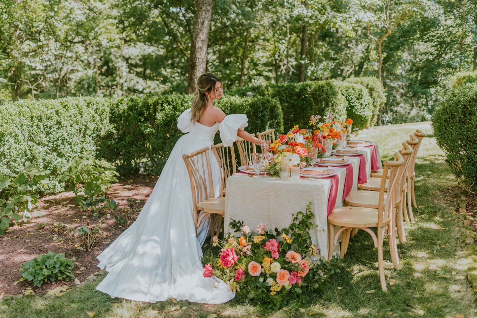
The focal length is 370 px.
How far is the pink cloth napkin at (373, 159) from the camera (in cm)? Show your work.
Endpoints: (370, 144), (376, 170)
Physical size ≈ 38.3 cm
Size in the image = √((376 − 370)² + (170 − 144)²) = 27 px
Distance = focal length × physical size / size in the image = 370 × 38.3 / 27 = 524.9 cm
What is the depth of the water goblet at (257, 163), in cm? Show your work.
Endpoints: (255, 152), (258, 176)
Physical size ≈ 22.4 cm
Size in the image = √((258 − 255)² + (176 − 152)²) = 24 px
Distance = focal length × physical size / size in the image = 370 × 22.4 / 24 = 345.3 cm
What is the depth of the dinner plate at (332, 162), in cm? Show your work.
Endpoints: (315, 162), (349, 162)
Physical size ≈ 34.9 cm
Size in the image = 349 − 315 = 34 px
Distance = focal length × physical size / size in the image = 370 × 34.9 / 34 = 379.8 cm
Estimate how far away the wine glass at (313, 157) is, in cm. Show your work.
Endpoints: (313, 147), (311, 166)
Physical size ≈ 20.0 cm
Size in the image = √((313 − 311)² + (166 − 147)²) = 19 px
Distance = focal length × physical size / size in the image = 370 × 20.0 / 19 = 389.5 cm
